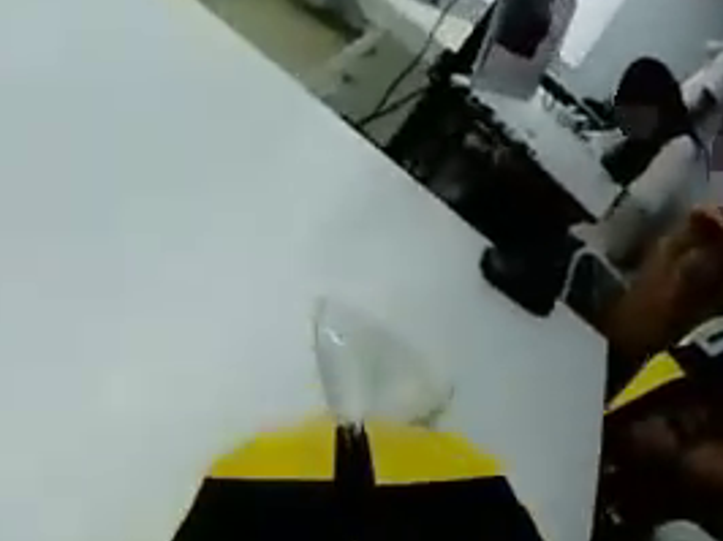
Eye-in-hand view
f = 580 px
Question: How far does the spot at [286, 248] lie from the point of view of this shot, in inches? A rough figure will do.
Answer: 17 in, roughly.

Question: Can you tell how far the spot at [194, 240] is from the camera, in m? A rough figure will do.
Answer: Around 0.36 m.

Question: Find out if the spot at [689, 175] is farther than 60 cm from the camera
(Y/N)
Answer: Y

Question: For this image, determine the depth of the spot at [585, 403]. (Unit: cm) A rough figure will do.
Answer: Its depth is about 50 cm.

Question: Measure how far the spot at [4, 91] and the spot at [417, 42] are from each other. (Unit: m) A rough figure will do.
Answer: It comes to 1.76 m.

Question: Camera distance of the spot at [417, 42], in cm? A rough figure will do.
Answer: It's about 189 cm away.

